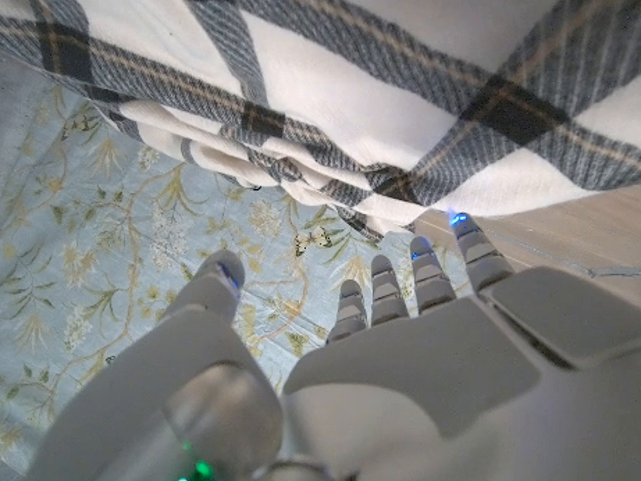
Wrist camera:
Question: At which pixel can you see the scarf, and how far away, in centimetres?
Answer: [472, 88], 13.8 centimetres

